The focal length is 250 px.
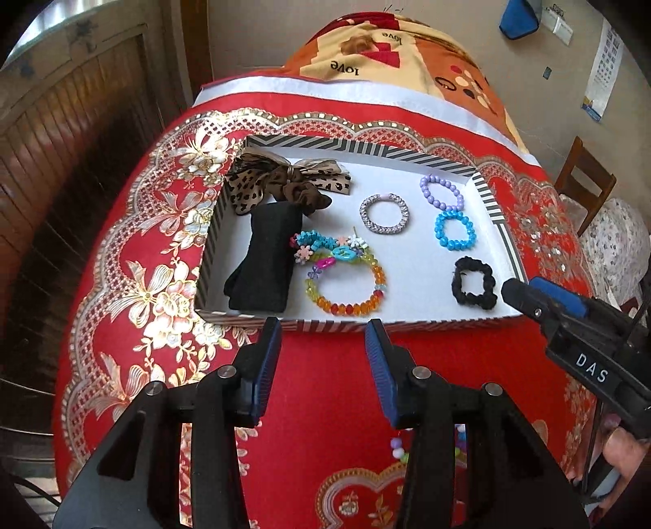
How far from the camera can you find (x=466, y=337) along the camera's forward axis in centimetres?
21.2

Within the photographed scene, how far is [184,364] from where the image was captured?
175mm

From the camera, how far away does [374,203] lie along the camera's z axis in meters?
0.280

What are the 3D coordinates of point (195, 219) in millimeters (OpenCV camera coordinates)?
(-138, -52, 246)

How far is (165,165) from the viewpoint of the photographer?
28.4 centimetres

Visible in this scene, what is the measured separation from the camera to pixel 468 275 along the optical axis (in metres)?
0.245

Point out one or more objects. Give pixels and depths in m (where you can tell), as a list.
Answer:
- black cloth [265, 261]: 0.191 m
- red floral cloth [155, 285]: 0.205 m
- striped-rimmed tray [358, 147]: 0.289 m
- leopard-print bow [285, 183]
- grey braided bracelet [385, 214]
- multicoloured bead bracelet [346, 285]

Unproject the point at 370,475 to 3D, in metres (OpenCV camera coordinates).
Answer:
(0.039, 0.166, 0.146)

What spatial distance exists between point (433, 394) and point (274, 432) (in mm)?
145

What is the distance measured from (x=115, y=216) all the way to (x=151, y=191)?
0.059 meters

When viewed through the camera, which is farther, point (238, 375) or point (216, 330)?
point (216, 330)

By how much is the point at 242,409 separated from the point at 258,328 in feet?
0.433

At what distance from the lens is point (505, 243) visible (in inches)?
9.78

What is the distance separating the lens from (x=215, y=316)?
6.65 inches

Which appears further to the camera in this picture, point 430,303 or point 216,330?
point 430,303

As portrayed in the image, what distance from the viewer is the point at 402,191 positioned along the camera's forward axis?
11.68 inches

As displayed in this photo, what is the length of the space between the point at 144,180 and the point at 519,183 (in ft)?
2.042

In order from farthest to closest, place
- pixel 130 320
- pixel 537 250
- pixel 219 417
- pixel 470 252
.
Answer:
pixel 537 250, pixel 470 252, pixel 130 320, pixel 219 417
